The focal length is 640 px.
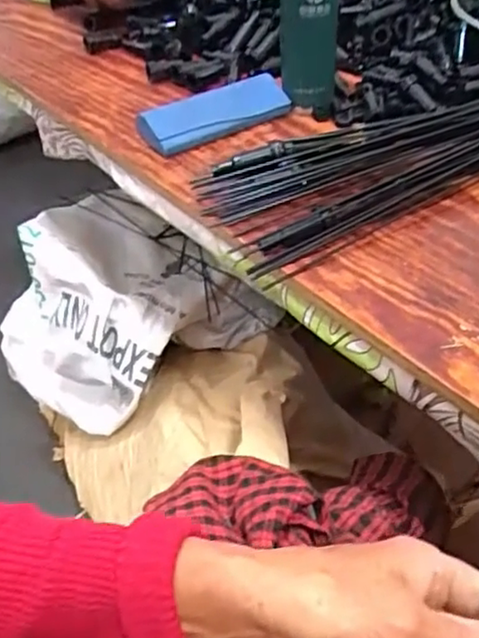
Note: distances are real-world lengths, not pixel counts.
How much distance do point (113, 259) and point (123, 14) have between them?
374 mm

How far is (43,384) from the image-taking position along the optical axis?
1.124m

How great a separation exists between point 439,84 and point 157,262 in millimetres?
537

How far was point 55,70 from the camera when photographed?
0.873m

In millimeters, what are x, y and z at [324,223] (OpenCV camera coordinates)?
(73, -82, 545)

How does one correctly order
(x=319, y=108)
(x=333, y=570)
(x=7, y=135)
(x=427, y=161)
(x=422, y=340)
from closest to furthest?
(x=333, y=570) < (x=422, y=340) < (x=427, y=161) < (x=319, y=108) < (x=7, y=135)

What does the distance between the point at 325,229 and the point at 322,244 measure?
14 millimetres

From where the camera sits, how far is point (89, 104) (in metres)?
0.806

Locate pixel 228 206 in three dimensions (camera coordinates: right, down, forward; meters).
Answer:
(-0.010, -0.104, 0.595)

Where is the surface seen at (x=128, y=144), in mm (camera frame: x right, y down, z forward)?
(-120, -192, 712)

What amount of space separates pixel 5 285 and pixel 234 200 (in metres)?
1.353

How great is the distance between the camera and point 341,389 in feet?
4.655

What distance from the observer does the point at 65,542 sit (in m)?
0.316

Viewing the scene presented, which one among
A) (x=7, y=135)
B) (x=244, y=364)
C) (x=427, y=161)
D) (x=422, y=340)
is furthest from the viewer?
(x=7, y=135)

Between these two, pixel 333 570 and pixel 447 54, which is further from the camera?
pixel 447 54

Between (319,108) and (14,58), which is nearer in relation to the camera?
(319,108)

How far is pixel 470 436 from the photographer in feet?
1.447

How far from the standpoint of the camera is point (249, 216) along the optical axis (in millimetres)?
585

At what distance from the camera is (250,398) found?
0.773 meters

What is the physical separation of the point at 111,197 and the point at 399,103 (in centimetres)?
65.9

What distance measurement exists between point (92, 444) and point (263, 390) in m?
0.449

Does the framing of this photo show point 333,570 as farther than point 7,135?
No

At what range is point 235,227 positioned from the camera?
1.896 feet
